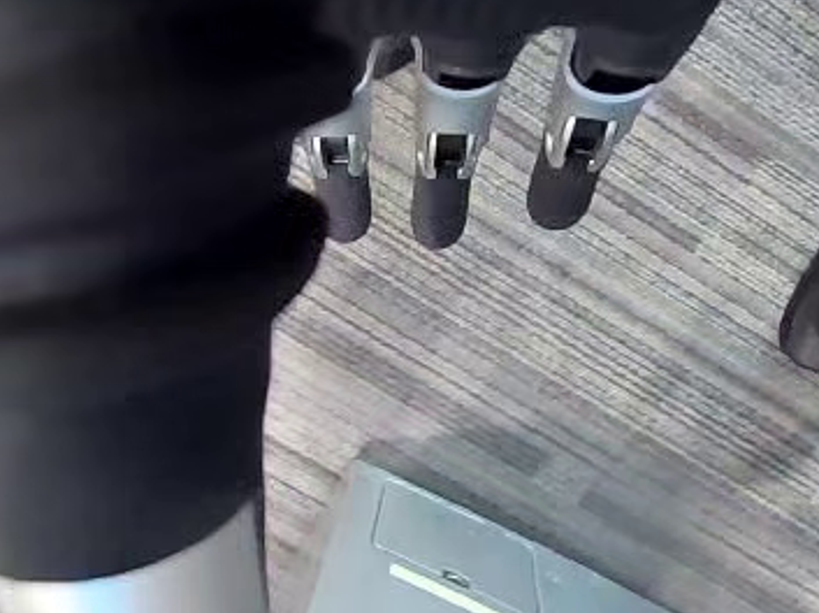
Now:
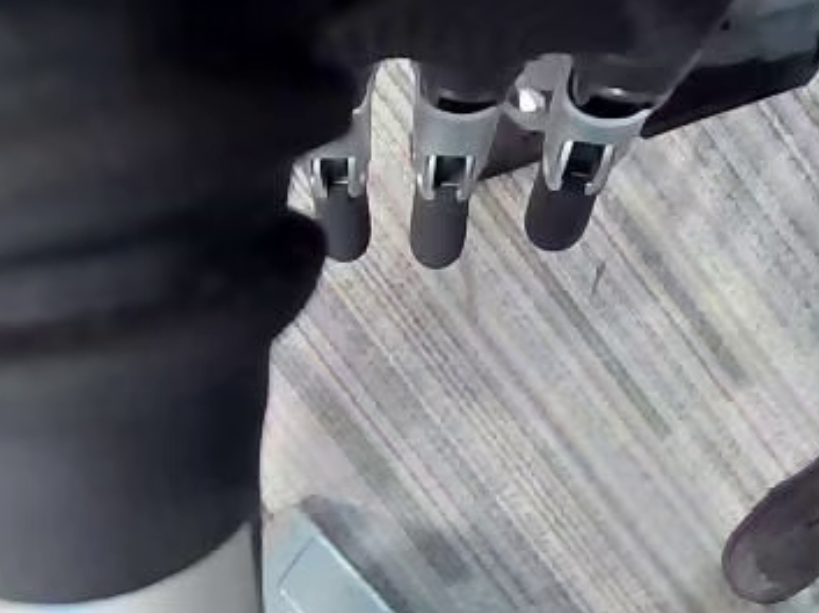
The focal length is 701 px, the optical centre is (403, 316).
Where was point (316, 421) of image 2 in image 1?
[342, 369]
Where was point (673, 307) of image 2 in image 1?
[660, 110]
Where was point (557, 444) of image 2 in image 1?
[588, 299]
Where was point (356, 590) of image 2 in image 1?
[447, 515]
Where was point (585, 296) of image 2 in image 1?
hidden
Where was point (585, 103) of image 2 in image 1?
on the gripper
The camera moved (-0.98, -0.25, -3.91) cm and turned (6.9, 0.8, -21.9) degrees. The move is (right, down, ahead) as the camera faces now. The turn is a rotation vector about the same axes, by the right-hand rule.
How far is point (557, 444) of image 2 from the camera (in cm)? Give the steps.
In image 1: (588, 299)
Lens distortion: small
With the camera's turn undone = (588, 299) rotated by (-6.9, -0.8, 21.9) degrees = (557, 451)
Parallax in y = 451 - 444 = 7 px, too small to triangulate
Depth by eye: about 58.6 cm
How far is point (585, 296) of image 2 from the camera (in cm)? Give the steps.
In image 1: hidden, so can't triangulate
Depth by eye: about 55.8 cm
